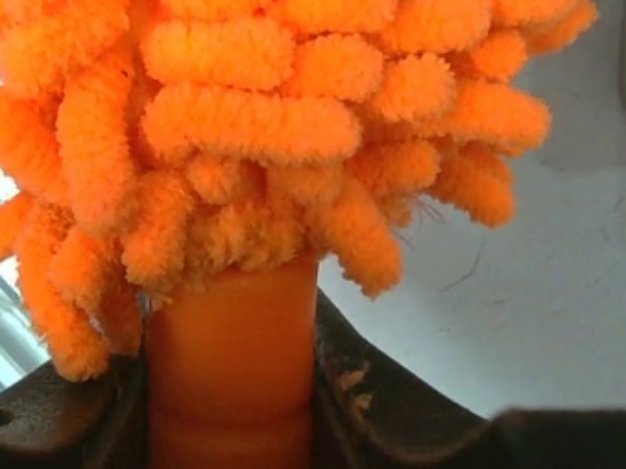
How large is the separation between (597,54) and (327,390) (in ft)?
0.58

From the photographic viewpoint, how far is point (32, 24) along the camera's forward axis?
75 mm

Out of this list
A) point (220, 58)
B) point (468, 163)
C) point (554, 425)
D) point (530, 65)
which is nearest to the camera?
point (554, 425)

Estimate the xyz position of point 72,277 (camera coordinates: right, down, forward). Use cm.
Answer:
(-2.8, 0.5, 8.2)

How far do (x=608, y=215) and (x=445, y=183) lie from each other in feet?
0.52

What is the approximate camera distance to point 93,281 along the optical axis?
83 mm

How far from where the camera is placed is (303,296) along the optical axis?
98mm

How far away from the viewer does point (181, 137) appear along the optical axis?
78mm

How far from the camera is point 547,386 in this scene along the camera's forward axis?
249 mm

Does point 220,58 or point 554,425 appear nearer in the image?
point 554,425

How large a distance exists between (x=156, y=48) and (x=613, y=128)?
193 millimetres

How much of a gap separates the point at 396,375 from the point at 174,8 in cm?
5.3

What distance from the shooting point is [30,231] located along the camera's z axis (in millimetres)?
86

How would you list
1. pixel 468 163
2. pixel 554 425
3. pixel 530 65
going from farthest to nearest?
pixel 530 65, pixel 468 163, pixel 554 425

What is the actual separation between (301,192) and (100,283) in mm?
26

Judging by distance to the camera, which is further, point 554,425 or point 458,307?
point 458,307

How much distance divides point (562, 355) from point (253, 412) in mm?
175

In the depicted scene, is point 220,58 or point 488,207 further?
point 488,207

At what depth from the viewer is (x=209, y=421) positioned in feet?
0.32

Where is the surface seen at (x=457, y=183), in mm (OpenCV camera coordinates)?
(19, -7, 101)

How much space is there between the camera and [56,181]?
0.08 meters

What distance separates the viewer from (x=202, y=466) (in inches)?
3.88

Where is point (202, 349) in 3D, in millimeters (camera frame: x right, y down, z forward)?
(-14, 15, 95)
